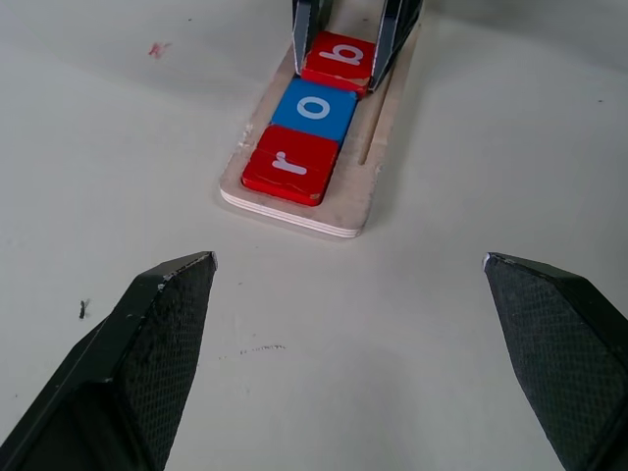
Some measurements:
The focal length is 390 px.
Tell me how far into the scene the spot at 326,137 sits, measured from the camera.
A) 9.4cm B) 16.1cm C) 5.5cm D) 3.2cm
B) 16.1cm
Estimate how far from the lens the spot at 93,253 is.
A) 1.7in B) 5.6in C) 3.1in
B) 5.6in
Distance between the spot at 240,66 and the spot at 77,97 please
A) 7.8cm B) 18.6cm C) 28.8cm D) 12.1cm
A) 7.8cm
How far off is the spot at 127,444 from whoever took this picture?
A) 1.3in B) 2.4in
B) 2.4in
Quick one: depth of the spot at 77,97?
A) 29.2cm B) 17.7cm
B) 17.7cm
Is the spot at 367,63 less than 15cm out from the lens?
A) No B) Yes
A) No
